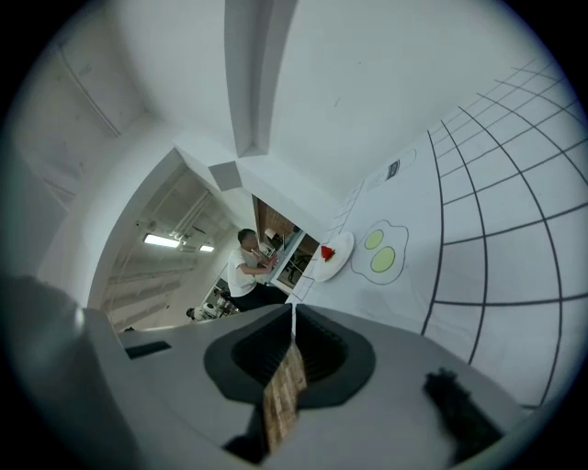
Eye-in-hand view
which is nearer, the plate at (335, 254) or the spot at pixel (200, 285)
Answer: plate at (335, 254)
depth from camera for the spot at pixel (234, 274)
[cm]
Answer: 146.0
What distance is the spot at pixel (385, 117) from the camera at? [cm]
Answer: 35.7
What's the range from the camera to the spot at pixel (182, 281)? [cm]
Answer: 425.7
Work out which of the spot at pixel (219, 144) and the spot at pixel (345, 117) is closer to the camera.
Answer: spot at pixel (345, 117)
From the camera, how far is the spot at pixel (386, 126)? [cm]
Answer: 38.1
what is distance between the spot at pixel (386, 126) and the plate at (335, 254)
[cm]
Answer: 50.8
